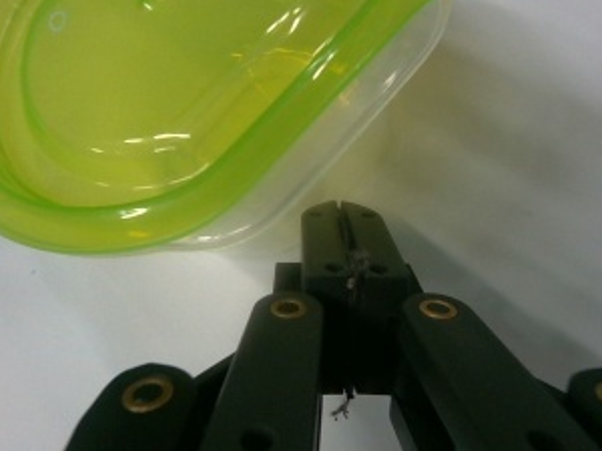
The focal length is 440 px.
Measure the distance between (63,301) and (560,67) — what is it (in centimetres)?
16.4

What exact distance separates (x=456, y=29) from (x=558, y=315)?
8.2 cm

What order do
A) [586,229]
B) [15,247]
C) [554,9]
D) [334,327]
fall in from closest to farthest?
[334,327]
[586,229]
[554,9]
[15,247]

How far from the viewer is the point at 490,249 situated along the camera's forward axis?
10.7 cm

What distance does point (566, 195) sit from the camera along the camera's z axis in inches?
4.15

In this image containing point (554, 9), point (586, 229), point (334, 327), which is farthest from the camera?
point (554, 9)

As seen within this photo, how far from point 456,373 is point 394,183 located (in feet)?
0.23

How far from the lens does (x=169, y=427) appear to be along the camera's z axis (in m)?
0.05

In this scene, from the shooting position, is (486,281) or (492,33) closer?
(486,281)

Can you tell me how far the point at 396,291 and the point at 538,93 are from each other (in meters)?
0.08

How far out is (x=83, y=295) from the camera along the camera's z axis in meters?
0.14

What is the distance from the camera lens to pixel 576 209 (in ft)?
0.34

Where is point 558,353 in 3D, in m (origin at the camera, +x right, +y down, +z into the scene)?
(0.056, 0.028, 0.095)

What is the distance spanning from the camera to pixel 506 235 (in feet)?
0.35

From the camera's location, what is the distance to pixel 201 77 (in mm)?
159

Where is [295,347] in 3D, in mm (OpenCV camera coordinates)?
(-1, 18, 63)

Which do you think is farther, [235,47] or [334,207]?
[235,47]

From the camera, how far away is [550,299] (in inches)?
3.90

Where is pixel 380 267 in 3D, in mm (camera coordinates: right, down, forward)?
(14, 8, 79)

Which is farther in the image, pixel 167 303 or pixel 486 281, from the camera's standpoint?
pixel 167 303

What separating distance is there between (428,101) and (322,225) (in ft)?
0.19

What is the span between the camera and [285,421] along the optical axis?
0.05 metres

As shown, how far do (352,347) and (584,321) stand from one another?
5.6cm
